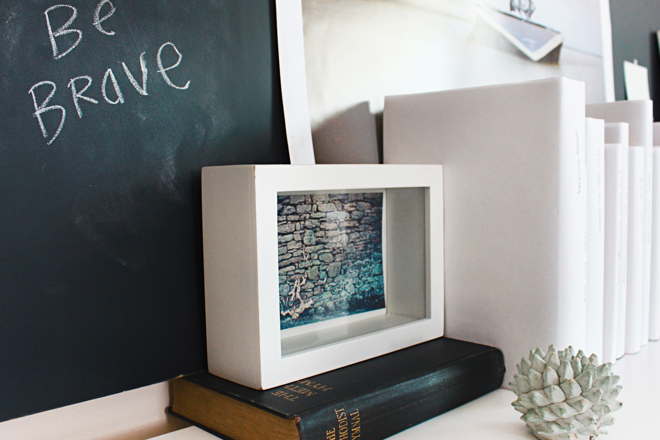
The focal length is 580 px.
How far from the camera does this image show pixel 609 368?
1.61 feet

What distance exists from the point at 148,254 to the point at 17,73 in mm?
191

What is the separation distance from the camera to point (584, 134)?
638 mm

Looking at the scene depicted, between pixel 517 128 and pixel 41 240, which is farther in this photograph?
pixel 517 128

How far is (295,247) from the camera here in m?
0.58

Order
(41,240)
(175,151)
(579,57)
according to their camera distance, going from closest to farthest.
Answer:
(41,240), (175,151), (579,57)

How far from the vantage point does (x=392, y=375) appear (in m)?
0.56

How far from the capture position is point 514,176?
2.10 feet

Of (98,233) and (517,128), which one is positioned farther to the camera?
(517,128)

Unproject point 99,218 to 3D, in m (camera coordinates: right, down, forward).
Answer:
(-0.21, 0.00, 0.52)

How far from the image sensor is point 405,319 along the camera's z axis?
674mm

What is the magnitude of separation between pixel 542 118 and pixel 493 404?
1.00ft

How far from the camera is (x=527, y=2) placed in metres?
1.07

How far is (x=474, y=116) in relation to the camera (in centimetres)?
67

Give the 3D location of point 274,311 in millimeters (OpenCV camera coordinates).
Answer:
(-50, 83, 530)

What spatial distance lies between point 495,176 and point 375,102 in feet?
0.66

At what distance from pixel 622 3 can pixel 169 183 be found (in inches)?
48.6

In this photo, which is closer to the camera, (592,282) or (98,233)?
(98,233)

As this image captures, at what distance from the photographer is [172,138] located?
22.6 inches

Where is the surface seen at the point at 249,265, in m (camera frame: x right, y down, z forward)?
(-0.07, 0.04, 0.53)

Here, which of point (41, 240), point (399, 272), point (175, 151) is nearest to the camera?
point (41, 240)

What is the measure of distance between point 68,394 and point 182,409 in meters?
0.11

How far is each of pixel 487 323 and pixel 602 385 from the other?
192mm
